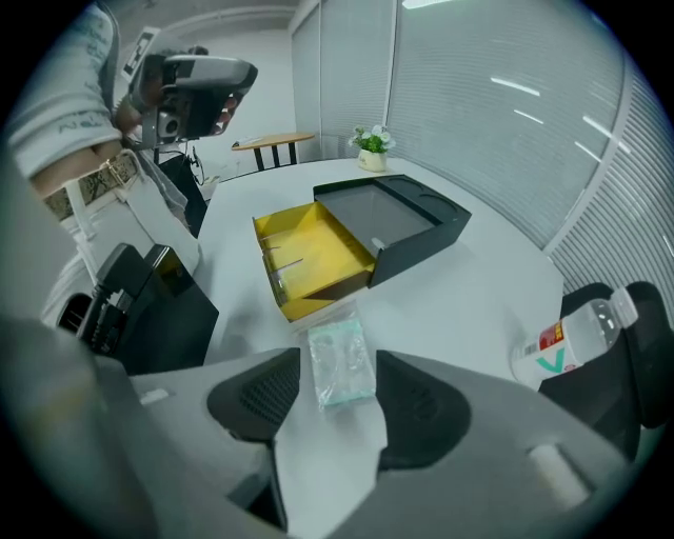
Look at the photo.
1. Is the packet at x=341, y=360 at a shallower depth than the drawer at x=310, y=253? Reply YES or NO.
YES
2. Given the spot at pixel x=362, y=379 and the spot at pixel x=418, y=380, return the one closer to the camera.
The spot at pixel x=418, y=380
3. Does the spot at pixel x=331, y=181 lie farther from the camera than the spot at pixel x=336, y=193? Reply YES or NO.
YES
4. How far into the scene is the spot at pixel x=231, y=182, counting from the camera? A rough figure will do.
520 millimetres
